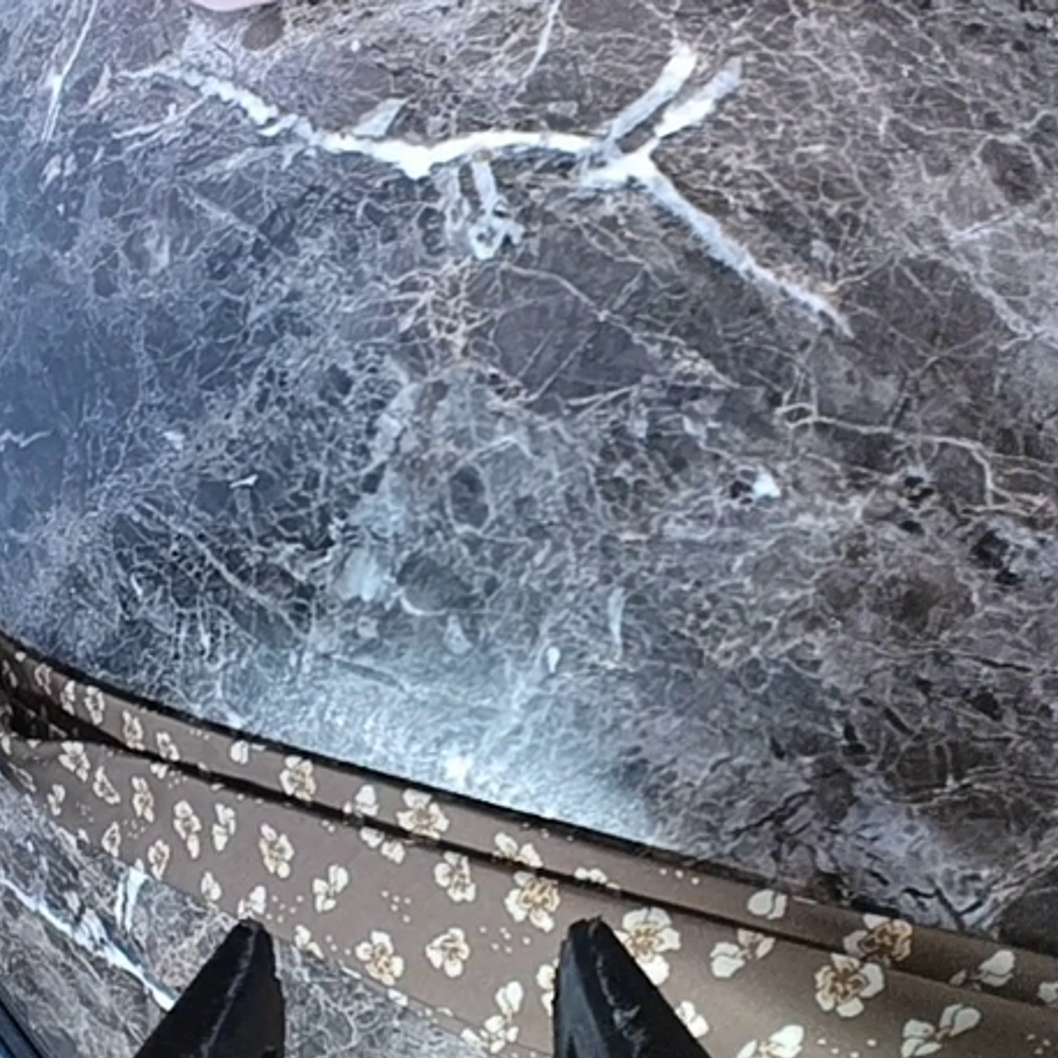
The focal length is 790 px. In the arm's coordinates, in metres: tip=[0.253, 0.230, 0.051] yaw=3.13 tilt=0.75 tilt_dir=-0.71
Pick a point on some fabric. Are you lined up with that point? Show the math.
Fabric: pixel (445, 897)
Going straight down, the gripper lands at: (556, 865)
Error right in the picture ≈ -0.022 m
Error up in the picture ≈ -0.010 m
Picture right, in the arm's axes = (cos(yaw), sin(yaw)) = (cos(3.13), sin(3.13)) = (-1.000, 0.012)
Picture up, in the arm's axes = (-sin(yaw), cos(yaw)) = (-0.012, -1.000)
Move = error right · picture right + error up · picture up = -0.022 · (-1.000, 0.012) + (-0.010) · (-0.012, -1.000) = (0.022, 0.010) m
New position = tip + move = (0.253, 0.230) + (0.022, 0.010) = (0.275, 0.240) m
Length of the move = √(0.022² + 0.010²) = 0.024 m
Lined up (within 0.02 m)? 0.024 ≥ 0.02, so no
